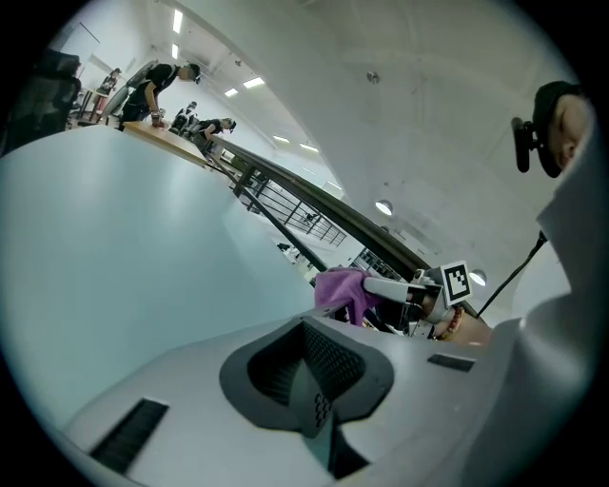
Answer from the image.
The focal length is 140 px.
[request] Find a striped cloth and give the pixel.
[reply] I can't tell, because I don't see any striped cloth.
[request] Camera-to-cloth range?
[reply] Roughly 0.25m from the viewpoint.
